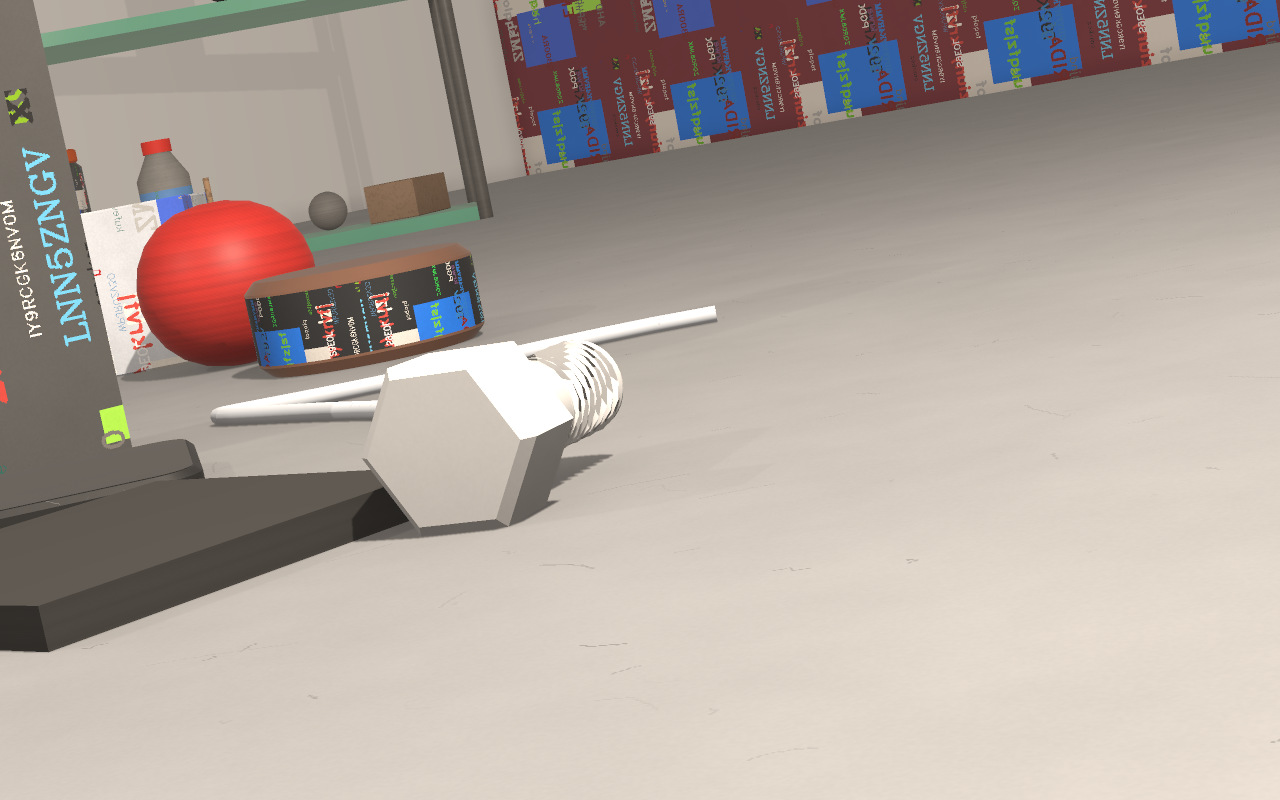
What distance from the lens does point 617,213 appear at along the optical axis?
1.660 meters

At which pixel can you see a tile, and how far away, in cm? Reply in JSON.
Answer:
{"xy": [171, 548], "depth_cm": 37.1}

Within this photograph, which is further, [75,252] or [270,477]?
[75,252]

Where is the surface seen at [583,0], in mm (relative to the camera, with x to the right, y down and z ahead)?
(-121, -855, 4488)

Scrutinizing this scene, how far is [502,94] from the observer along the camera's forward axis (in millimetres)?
4646

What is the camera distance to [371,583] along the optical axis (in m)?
0.346

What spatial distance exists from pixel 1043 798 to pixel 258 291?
0.597m

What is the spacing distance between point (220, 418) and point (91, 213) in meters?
0.312

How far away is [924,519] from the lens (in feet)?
1.032

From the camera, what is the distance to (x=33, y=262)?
1.927ft

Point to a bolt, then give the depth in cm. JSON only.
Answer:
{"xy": [485, 429], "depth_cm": 37.0}

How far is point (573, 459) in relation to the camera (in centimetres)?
43.8

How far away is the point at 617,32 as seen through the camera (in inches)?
175.27

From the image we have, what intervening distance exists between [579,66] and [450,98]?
218.9 centimetres

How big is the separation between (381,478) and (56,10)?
3.572 m

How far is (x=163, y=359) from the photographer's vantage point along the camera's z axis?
0.919 metres

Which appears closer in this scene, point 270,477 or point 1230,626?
point 1230,626

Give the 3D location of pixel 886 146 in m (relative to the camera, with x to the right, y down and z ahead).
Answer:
(0.240, -0.247, 2.045)
